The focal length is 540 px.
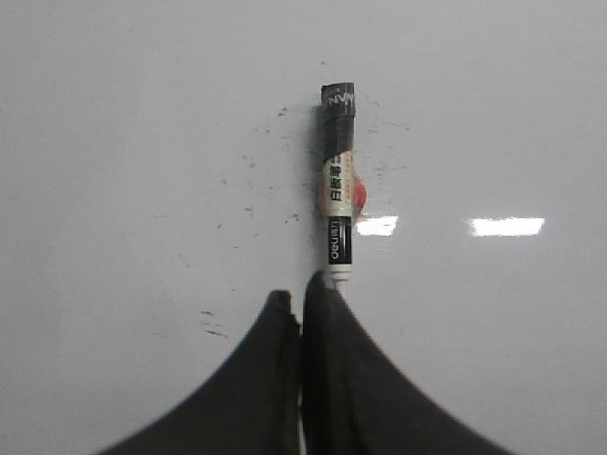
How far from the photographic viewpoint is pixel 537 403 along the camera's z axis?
334mm

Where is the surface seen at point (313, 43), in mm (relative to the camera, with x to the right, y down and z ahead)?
(6, -119, 349)

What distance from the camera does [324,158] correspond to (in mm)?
326

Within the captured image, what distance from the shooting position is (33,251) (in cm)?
34.6

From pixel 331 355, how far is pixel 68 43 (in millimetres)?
335

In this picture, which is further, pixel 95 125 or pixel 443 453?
pixel 95 125

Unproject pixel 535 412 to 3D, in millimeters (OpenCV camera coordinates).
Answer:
(139, 110, 334)

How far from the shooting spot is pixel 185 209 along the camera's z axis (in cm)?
34.5

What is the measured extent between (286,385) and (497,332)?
27.6 centimetres

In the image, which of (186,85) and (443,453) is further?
(186,85)

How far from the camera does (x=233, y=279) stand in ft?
1.121

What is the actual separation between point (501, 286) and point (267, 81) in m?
0.195

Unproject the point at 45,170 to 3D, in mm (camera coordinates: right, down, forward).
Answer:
(-164, -36, 349)

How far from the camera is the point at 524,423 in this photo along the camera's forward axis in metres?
0.333

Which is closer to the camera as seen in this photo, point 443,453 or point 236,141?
point 443,453

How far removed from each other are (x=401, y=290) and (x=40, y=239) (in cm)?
22.8

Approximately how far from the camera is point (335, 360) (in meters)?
0.092

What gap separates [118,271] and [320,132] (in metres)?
0.153

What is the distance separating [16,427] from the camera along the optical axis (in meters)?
0.343

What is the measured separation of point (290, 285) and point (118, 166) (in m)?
0.133

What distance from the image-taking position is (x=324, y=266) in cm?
34.0
